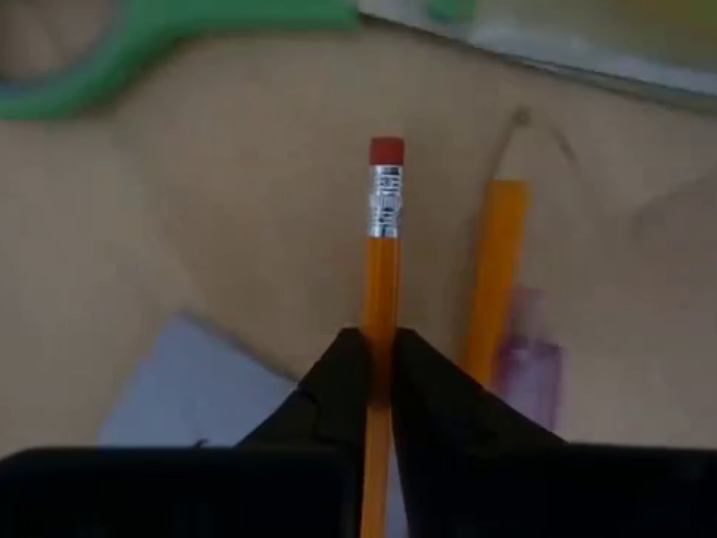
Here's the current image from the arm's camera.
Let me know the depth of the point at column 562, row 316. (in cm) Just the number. 11.0
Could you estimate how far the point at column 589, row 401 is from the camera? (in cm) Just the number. 11.6
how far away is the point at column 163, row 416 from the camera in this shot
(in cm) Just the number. 11.9
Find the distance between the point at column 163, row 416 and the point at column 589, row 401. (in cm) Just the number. 10.4
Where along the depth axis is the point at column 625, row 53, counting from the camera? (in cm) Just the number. 9.7
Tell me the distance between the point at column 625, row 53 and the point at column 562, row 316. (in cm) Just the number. 5.5
